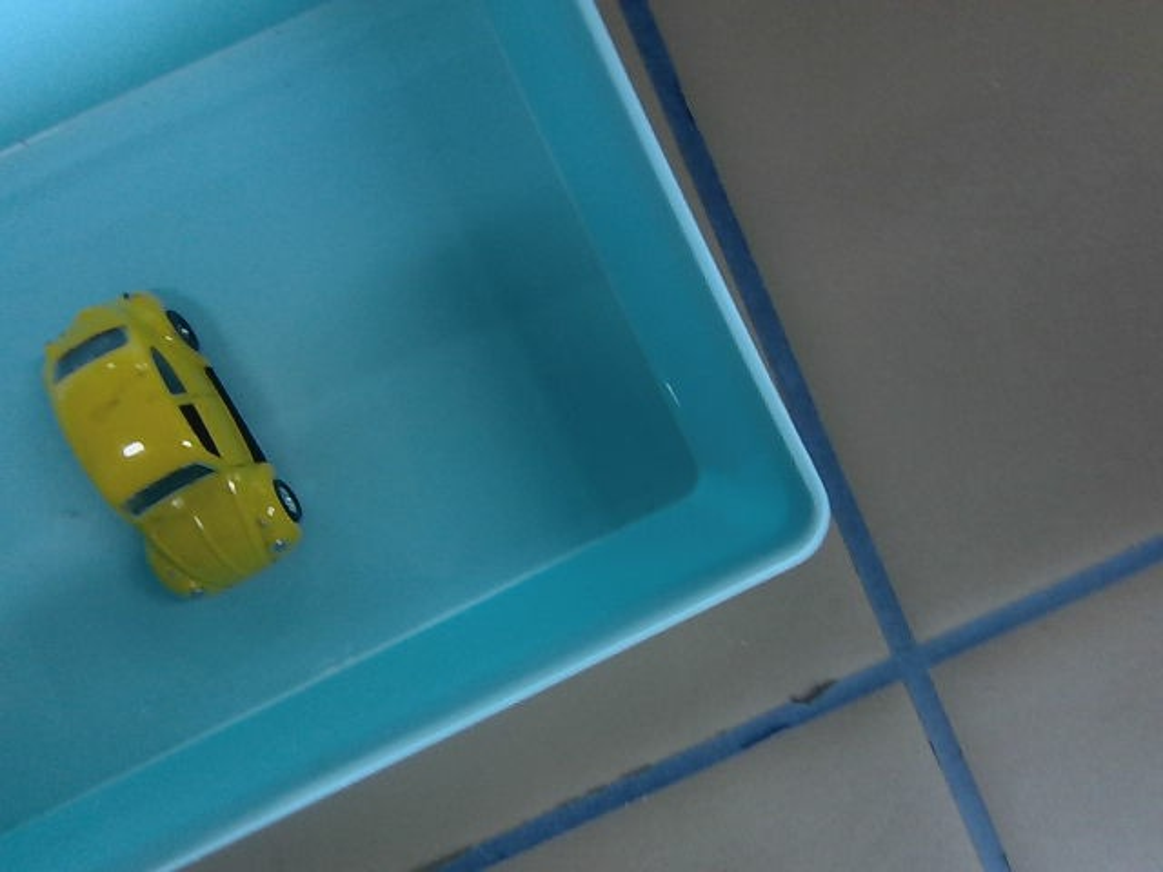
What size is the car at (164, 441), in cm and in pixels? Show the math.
Real span ≈ 10.3 cm
Endpoints: (84, 312), (248, 575)
Span in the image = √((248 - 84)² + (575 - 312)²) = 310 px
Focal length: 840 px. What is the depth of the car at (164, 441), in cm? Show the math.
Distance from the camera = focal length · real span / span in the image = 840 · 10.3 / 310 = 27.9 cm
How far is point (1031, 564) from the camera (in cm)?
32.5
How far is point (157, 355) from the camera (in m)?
0.272
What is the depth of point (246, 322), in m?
0.306
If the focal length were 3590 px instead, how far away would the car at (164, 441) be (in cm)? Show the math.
Distance from the camera = focal length · real span / span in the image = 3590 · 10.3 / 310 = 119.3 cm
